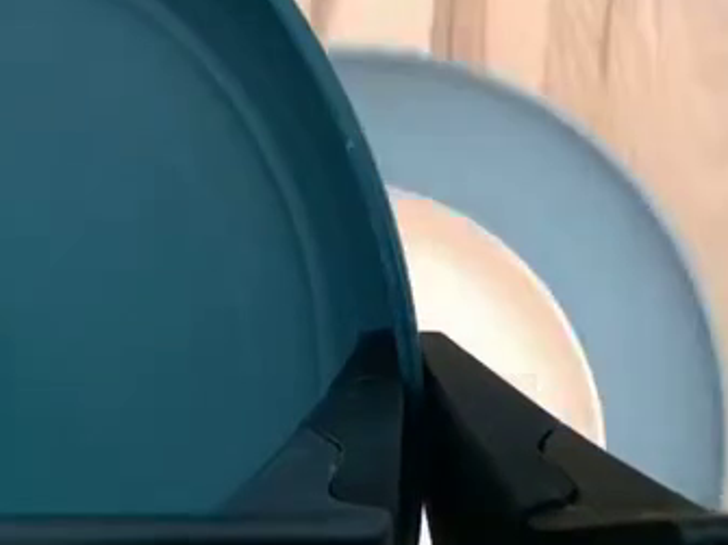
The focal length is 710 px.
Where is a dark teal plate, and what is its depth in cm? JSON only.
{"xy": [20, 274], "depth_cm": 13.8}
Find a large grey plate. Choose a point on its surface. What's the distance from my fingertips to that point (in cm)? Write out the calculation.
Where the fingertips would meet: pixel (399, 374), depth ≈ 11.0 cm
Large grey plate: pixel (474, 146), depth ≈ 27.5 cm
Ahead = object depth − fingertip depth = 27.5 − 11.0 = 16.5 cm
Right of the fingertips ≈ 4.5 cm
Down from the fingertips ≈ -6.0 cm
Straight-line distance = √(ahead² + right² + down²) = √(16.5² + 4.5² + (-6.0)²) = 18.1 cm
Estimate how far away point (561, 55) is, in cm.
28.9
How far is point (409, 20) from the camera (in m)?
0.28
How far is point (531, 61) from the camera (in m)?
0.29
